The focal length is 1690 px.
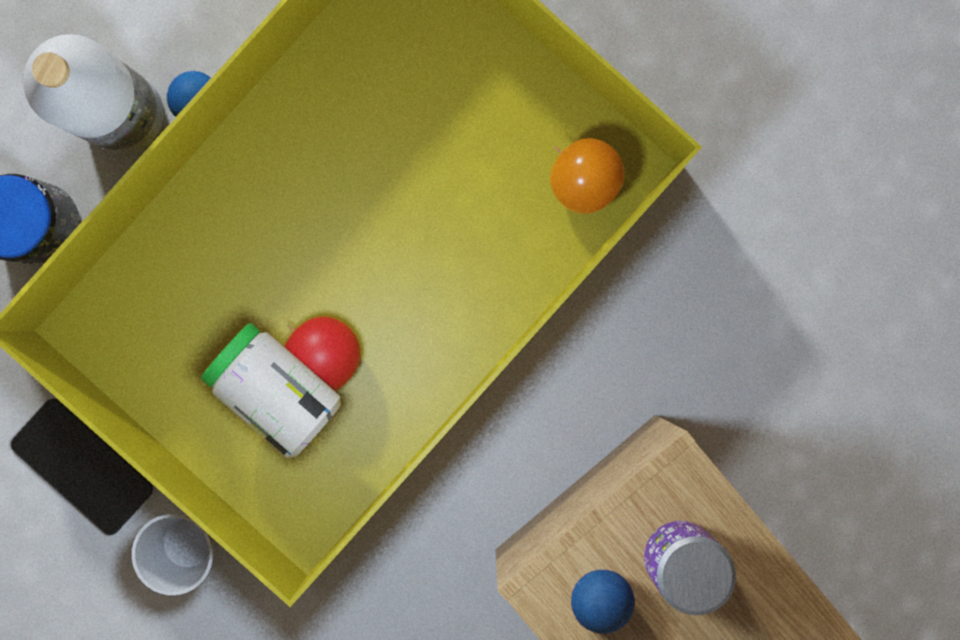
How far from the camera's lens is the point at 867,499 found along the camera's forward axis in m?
1.81

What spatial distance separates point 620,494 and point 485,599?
13.27 inches

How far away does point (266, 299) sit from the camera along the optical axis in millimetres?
1811

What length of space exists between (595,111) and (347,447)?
0.45 metres

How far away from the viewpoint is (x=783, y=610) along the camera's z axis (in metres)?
1.53

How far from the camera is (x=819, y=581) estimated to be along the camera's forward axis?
1.81m

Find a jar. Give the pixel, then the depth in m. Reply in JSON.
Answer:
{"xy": [271, 390], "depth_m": 1.666}

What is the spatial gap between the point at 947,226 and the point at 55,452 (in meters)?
0.98

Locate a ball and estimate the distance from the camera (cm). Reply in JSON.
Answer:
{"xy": [602, 601], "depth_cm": 147.6}

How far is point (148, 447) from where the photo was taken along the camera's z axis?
1747mm

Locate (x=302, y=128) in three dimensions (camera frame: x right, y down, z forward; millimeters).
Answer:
(-190, -205, 1811)

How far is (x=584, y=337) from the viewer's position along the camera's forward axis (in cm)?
181.4

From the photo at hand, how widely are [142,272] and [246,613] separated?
15.02 inches

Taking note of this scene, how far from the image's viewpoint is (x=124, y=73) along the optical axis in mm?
1626

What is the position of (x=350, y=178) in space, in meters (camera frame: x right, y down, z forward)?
(-0.139, -0.151, 1.811)

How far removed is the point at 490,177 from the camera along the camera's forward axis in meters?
1.81

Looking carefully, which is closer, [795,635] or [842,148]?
[795,635]

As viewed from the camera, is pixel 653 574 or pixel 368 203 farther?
pixel 368 203
